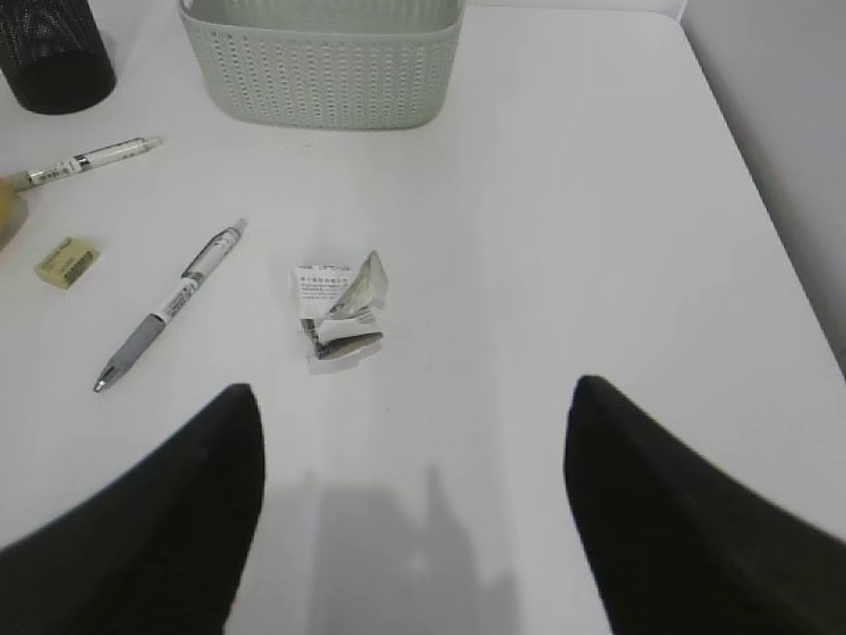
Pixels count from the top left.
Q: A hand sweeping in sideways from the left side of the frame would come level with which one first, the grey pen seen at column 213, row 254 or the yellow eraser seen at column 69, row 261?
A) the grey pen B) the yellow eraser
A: B)
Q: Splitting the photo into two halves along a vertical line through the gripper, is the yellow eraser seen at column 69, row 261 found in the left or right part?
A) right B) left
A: B)
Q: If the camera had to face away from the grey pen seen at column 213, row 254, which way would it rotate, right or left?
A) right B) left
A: A)
